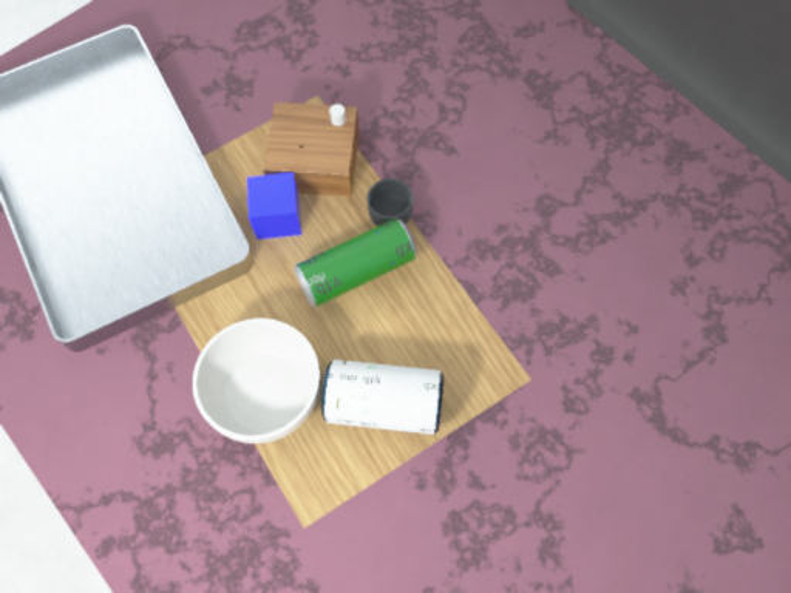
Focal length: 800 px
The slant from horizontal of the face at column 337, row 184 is 90°.
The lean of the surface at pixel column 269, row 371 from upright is 90°.
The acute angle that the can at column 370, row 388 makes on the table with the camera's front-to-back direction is 81°.
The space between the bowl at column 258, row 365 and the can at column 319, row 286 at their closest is 45 mm.
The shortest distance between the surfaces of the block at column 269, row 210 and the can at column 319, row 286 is 49 mm.
